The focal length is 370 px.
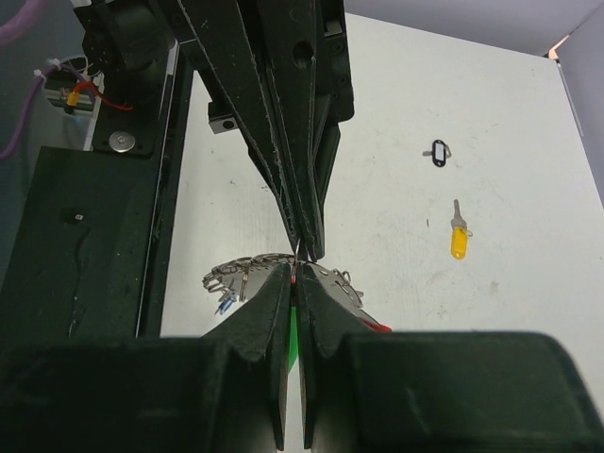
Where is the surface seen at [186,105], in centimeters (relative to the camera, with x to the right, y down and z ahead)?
(-15.5, -16.4, 50.5)

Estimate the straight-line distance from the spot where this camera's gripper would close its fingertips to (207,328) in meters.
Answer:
0.294

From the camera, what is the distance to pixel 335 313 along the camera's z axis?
92 millimetres

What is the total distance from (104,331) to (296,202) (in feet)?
1.078

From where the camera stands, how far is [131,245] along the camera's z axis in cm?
42.0

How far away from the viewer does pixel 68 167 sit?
0.430 metres

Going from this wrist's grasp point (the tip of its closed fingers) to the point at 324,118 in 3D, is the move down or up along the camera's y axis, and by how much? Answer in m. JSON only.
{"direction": "up", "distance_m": 0.069}

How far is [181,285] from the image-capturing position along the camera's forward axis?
41.9cm

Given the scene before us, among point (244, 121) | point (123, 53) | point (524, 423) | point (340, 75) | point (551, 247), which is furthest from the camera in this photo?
point (551, 247)

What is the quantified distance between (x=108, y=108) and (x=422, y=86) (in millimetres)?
490

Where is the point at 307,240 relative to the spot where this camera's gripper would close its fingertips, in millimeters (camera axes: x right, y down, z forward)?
(6, -12, 9)

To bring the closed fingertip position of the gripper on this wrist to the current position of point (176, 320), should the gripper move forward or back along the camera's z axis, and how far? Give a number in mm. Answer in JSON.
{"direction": "forward", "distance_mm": 255}

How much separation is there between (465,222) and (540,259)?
133mm

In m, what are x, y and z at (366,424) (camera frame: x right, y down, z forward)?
(0.006, 0.018, 0.033)

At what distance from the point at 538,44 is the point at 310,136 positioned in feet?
2.854

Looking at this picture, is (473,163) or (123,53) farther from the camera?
(473,163)

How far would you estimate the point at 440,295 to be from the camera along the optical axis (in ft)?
1.629

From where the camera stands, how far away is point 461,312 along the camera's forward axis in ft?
1.625

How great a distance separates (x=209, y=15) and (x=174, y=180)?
0.356 meters

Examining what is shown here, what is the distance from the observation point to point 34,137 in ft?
1.431

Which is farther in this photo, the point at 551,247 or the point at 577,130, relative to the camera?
the point at 577,130

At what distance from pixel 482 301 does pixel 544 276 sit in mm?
125

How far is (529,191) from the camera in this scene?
0.608m

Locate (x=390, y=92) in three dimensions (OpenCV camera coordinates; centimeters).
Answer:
(14.8, -21.7, 60.8)

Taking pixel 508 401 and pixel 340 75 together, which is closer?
pixel 508 401

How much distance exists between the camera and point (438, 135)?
60.1 centimetres

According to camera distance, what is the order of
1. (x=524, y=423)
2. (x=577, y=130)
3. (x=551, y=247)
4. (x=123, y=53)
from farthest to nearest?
(x=577, y=130)
(x=551, y=247)
(x=123, y=53)
(x=524, y=423)
